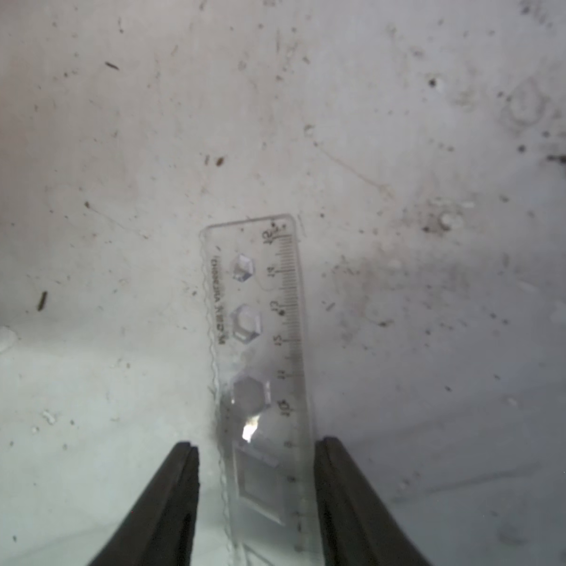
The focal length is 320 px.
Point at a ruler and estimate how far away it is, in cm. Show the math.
Location: (251, 262)
Edge pixels: (215, 396), (306, 389)
Span in pixels = √((306 - 215)² + (396 - 389)²) = 91 px
True span ≈ 3.1 cm
Depth = focal length × true span / span in pixels = 320 × 3.1 / 91 = 10.9 cm
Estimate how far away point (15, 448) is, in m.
0.134
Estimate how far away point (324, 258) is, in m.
0.098
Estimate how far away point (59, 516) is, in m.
0.128
